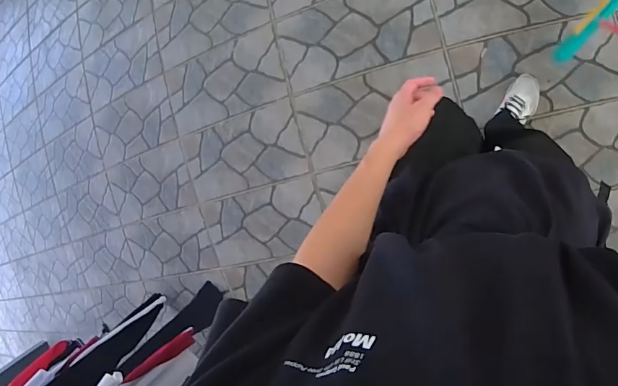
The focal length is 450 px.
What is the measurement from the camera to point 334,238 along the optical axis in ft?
1.597

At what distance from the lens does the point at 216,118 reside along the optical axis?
184.3 centimetres

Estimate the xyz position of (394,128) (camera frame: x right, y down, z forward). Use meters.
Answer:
(0.117, -0.090, 0.601)

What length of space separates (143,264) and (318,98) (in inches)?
52.05

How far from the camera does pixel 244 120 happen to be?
1.792m

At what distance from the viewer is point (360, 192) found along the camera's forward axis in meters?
0.523

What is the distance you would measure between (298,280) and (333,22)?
128.8cm

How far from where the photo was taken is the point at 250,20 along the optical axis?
1.659m

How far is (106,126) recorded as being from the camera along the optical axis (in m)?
2.101

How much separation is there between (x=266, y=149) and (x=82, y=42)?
50.12 inches

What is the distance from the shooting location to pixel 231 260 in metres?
1.958

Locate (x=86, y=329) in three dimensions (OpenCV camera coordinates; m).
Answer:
(-1.585, 0.897, 2.679)

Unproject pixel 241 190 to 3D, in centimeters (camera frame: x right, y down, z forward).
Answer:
(-28.4, -0.9, 185.1)

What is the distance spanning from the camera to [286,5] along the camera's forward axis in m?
1.583

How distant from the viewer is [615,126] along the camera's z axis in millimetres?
1210
